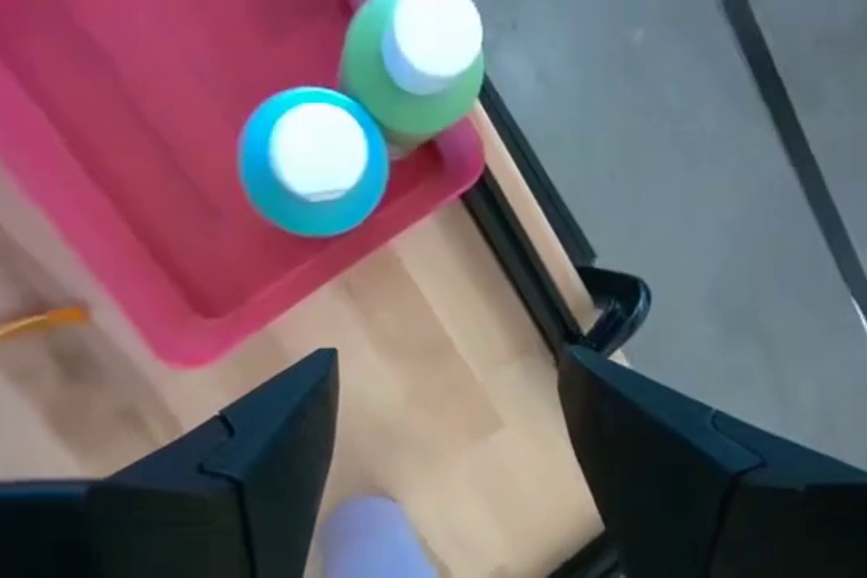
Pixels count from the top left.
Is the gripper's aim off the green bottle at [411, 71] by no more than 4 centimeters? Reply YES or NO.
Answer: NO.
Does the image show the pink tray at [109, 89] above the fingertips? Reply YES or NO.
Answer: YES.
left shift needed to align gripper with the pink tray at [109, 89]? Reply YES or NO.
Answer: YES.
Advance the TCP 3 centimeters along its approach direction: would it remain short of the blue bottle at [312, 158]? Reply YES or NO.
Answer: YES.
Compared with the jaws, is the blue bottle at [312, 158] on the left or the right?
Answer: Left.
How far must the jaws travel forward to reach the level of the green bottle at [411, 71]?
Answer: 7.5 centimeters.
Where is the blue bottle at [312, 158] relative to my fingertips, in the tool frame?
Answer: 3.9 centimeters to the left; 3.7 centimeters up; 5.6 centimeters forward.
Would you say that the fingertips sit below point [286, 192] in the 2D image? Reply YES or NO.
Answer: YES.
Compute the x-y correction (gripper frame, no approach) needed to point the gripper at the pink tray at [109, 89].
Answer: 17.5 centimeters to the left; 5.6 centimeters up.
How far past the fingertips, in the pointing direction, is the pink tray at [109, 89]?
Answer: 20.4 centimeters.
